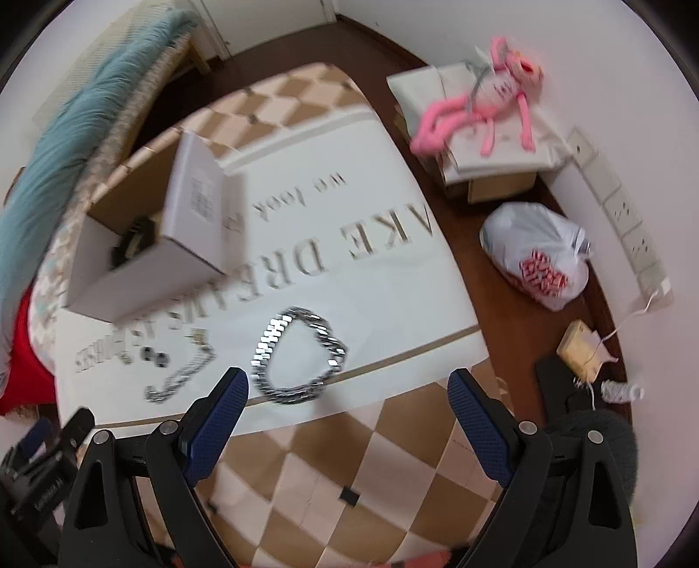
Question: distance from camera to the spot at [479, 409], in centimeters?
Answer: 8.0

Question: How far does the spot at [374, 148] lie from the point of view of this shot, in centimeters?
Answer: 21.8

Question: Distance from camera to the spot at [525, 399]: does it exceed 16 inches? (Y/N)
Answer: Y

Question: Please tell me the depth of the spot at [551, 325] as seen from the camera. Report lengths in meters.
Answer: 0.544

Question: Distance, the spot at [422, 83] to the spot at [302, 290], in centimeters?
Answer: 73.7

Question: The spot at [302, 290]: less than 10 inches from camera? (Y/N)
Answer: Y

